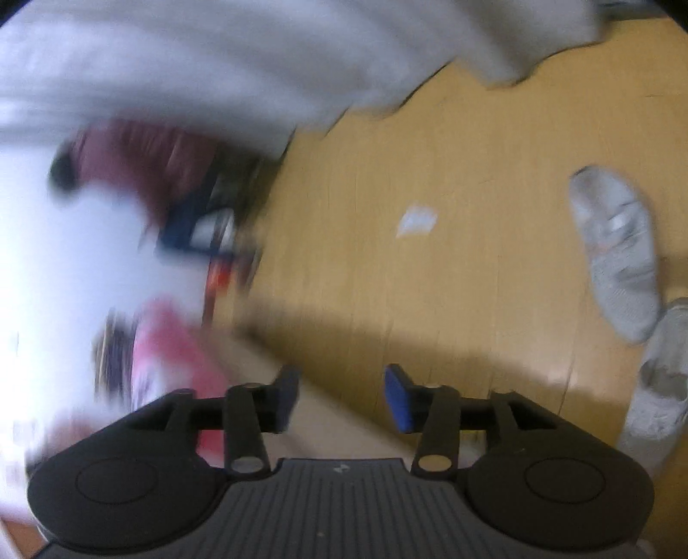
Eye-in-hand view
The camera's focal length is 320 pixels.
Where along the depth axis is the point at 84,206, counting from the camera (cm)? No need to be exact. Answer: Its depth is about 130 cm.
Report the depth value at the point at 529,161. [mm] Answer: Close to 431 mm.
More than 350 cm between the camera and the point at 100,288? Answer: No
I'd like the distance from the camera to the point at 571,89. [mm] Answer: It's 346 mm away.
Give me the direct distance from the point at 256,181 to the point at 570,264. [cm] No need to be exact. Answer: That's roughly 138 cm.
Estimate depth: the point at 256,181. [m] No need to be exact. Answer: Around 1.43 m.
